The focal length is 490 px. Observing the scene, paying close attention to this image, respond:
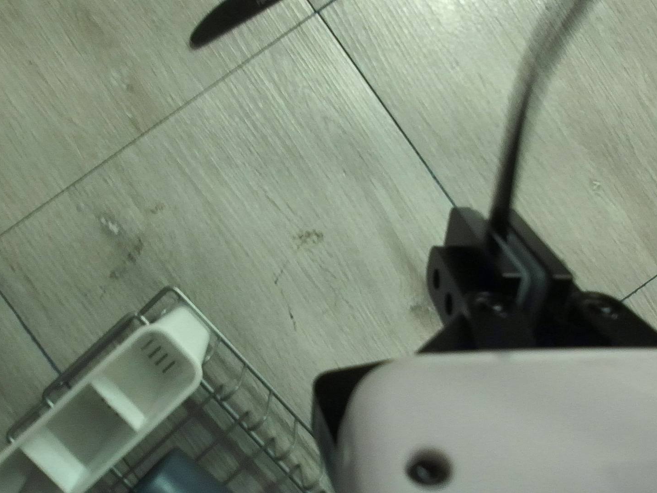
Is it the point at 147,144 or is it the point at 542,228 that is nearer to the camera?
the point at 147,144

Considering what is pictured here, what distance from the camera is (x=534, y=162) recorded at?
0.378m

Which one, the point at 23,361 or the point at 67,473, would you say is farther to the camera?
the point at 23,361

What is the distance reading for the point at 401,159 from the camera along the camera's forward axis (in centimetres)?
36.7

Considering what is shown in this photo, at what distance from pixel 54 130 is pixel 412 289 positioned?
285 millimetres

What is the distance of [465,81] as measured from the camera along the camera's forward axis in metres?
0.371

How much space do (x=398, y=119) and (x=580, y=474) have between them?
1.063ft

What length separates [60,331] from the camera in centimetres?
34.3

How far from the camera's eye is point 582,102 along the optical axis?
0.381m

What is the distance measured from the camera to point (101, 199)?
0.343 metres

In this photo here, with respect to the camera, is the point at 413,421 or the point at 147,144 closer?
the point at 413,421

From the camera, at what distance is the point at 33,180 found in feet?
1.108

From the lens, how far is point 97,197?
34.3 centimetres

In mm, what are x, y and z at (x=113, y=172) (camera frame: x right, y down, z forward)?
(-156, -53, 344)

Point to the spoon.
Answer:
(515, 146)

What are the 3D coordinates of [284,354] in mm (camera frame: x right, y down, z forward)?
(-32, 80, 361)

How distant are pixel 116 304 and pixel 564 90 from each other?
365mm

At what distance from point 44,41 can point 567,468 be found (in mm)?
398
